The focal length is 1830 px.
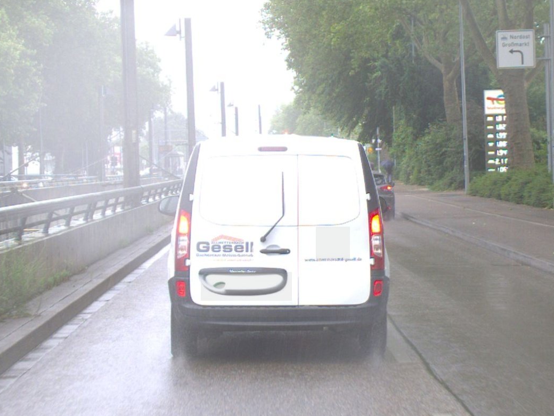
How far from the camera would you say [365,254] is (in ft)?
44.8

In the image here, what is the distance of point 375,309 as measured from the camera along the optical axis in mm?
13660

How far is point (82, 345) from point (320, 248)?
3.35 m

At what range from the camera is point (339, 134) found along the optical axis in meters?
13.7

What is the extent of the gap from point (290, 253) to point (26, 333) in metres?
3.30

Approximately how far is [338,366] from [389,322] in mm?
520

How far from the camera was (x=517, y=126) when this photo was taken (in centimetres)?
7540

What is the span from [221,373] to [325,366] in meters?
0.79

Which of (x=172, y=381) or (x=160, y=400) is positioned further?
(x=172, y=381)

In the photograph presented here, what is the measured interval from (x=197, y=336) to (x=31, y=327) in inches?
126

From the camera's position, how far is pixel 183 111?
1355cm

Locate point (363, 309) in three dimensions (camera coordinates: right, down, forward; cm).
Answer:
(64, 75, 1365)

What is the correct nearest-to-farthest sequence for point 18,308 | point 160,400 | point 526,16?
point 160,400 < point 18,308 < point 526,16

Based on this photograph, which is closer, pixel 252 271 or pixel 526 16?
pixel 252 271

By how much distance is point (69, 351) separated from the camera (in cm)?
1526

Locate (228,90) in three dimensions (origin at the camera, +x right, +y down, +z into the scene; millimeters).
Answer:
(-364, -872, 13622)

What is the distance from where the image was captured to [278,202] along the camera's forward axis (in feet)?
44.7

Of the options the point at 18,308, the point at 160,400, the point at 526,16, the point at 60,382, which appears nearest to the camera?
the point at 160,400

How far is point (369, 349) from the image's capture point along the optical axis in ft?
46.4

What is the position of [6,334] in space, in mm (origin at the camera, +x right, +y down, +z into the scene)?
(-2324, 1075, 15707)

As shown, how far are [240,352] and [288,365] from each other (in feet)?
1.31

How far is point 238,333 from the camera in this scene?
44.8 feet

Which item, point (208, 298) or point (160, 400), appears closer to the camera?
point (160, 400)
